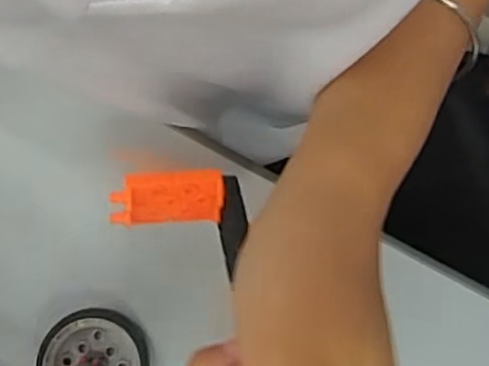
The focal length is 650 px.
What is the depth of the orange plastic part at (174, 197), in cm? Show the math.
Endpoints: (110, 198), (224, 195)
True size ≈ 4.6 cm
Apparent size = √((224 − 110)² + (198 − 195)²) = 114 px
Depth = focal length × true size / apparent size = 650 × 4.6 / 114 = 26.2 cm
